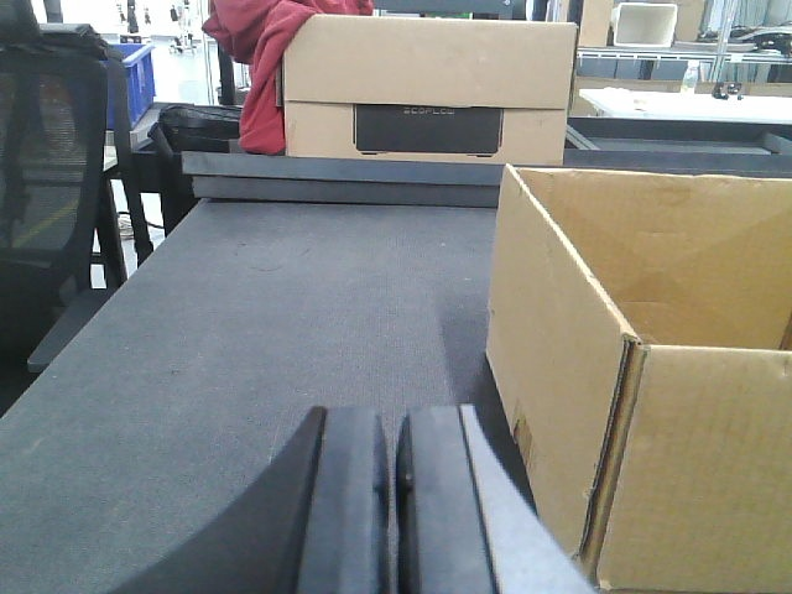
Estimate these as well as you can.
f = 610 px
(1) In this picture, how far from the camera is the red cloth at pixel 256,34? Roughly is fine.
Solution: Somewhere near 38 in.
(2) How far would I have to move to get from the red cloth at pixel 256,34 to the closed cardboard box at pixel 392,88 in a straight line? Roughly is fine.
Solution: I get 9 in.
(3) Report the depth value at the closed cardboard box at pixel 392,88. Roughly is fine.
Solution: 38 in or so.
